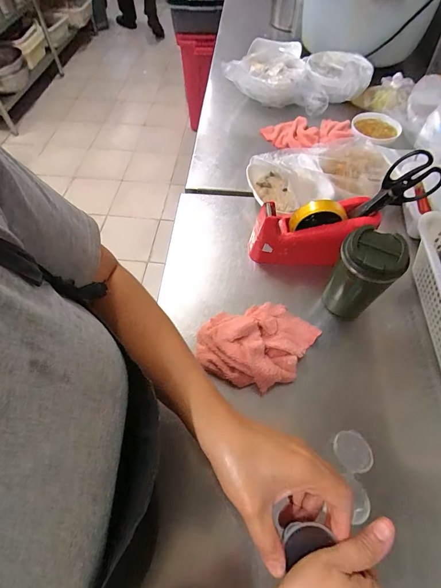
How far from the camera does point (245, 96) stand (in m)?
0.86

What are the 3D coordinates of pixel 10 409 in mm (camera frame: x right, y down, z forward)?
(-108, 59, 165)

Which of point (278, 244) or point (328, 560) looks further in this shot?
point (278, 244)

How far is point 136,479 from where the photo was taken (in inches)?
8.73

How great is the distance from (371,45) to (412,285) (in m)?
1.01

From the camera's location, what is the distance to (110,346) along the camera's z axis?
0.24 metres

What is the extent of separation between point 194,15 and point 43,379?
219.4 cm

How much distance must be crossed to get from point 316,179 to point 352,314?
267 millimetres

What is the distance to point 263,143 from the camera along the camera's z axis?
0.89m

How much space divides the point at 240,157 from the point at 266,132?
10.8cm

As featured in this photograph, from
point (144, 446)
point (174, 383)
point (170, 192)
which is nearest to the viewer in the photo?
point (144, 446)

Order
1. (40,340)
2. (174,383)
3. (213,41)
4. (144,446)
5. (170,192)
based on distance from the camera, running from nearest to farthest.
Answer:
(40,340), (144,446), (174,383), (213,41), (170,192)

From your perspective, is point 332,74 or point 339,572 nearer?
point 339,572

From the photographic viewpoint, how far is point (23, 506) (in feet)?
0.52

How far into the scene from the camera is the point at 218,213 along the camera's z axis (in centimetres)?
66.2

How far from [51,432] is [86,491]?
0.140ft

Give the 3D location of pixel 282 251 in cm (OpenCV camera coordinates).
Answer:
(10.6, -7.4, 55.3)

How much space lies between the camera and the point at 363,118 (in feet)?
2.48

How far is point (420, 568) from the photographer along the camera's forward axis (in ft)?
1.82

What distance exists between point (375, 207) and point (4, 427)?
0.53m

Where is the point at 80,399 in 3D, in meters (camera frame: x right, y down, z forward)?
(-0.088, 0.066, 0.202)

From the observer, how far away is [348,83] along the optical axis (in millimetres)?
780

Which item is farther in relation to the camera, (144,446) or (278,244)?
(278,244)
